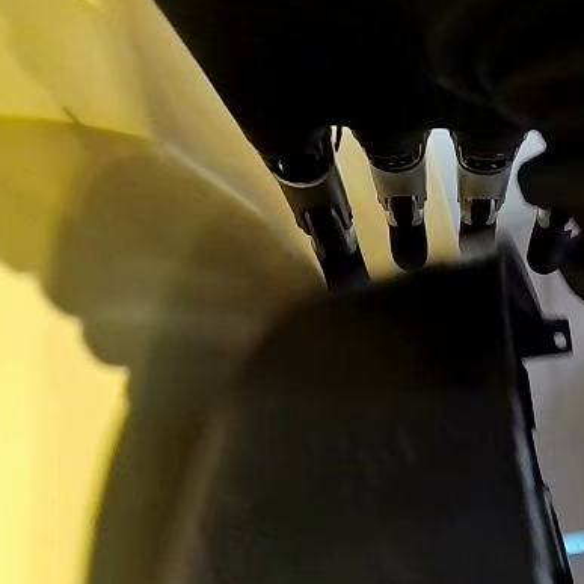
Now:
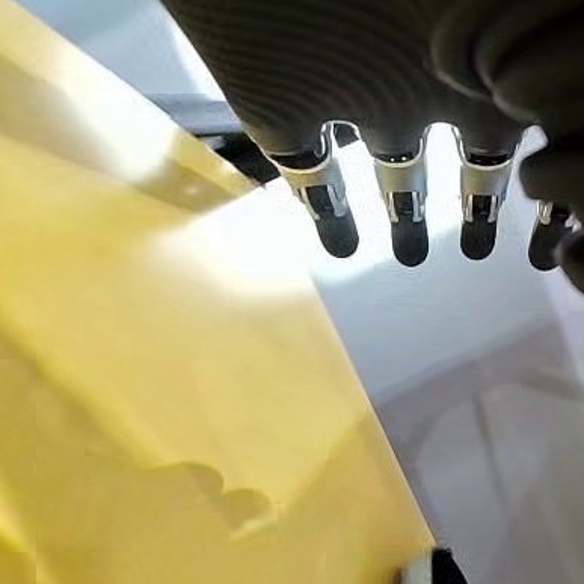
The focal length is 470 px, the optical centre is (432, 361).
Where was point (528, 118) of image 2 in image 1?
on the gripper
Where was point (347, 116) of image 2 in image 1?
on the gripper
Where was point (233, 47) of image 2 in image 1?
on the gripper
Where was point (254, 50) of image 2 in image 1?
on the gripper
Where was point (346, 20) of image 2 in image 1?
on the gripper
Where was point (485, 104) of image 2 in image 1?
on the gripper
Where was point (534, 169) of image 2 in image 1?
on the gripper
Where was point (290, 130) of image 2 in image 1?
on the gripper
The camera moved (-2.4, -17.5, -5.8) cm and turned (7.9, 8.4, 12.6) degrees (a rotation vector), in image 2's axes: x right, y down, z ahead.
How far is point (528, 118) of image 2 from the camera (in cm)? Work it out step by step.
Same point in image 1: it moves with the camera, so can't triangulate
Estimated depth ≈ 6.3 cm
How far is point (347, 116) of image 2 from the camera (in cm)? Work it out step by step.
Same point in image 1: it moves with the camera, so can't triangulate
Estimated depth ≈ 9.2 cm
